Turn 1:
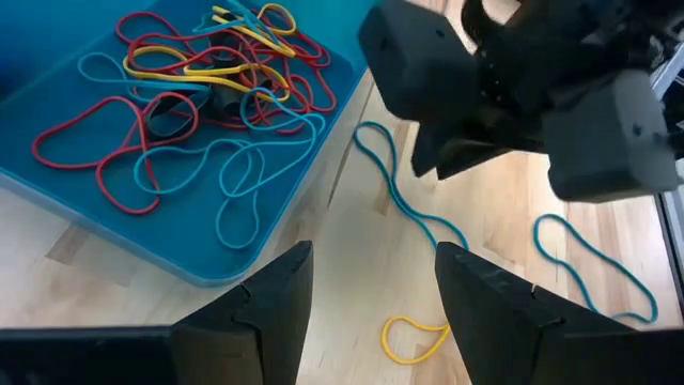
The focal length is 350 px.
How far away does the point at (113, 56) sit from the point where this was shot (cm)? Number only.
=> 24.3
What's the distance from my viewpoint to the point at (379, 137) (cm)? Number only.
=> 29.9
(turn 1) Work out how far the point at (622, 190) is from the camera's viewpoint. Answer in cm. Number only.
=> 13.5
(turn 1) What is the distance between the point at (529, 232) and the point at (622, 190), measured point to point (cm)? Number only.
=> 19.0
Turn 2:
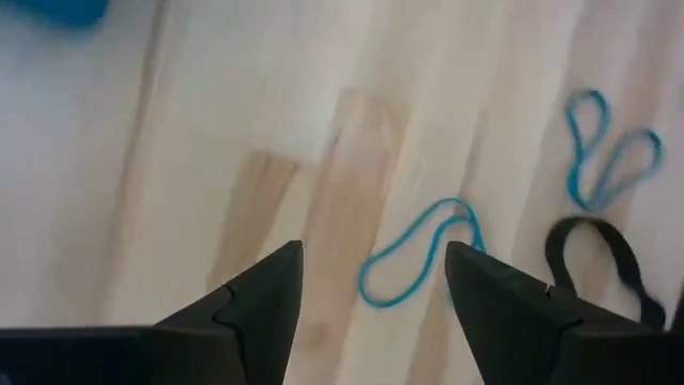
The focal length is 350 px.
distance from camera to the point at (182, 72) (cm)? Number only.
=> 18.8
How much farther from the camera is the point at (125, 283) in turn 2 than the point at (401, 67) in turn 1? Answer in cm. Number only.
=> 5.2
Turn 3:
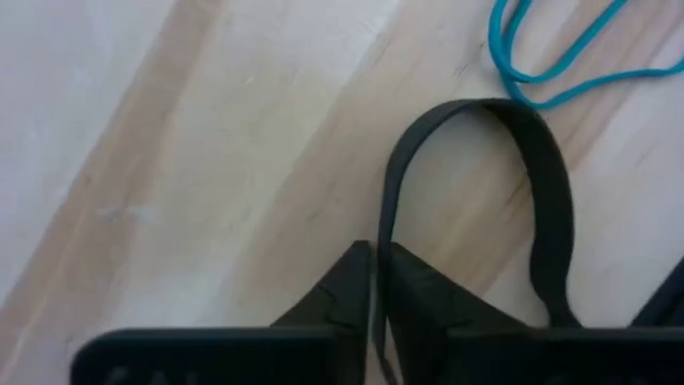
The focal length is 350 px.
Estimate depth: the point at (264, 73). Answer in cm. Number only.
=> 8.7
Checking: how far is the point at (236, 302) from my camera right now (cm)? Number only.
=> 10.0
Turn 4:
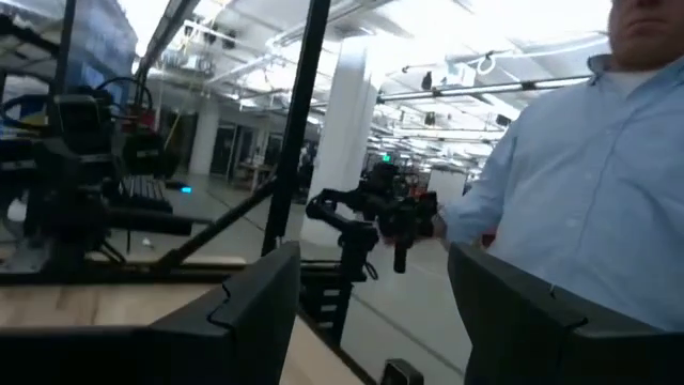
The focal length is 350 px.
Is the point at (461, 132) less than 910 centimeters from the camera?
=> Yes
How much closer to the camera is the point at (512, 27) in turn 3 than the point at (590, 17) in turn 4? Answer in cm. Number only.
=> 240.5
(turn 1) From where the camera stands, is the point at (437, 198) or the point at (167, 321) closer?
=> point at (167, 321)
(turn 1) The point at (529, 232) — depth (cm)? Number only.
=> 31.2
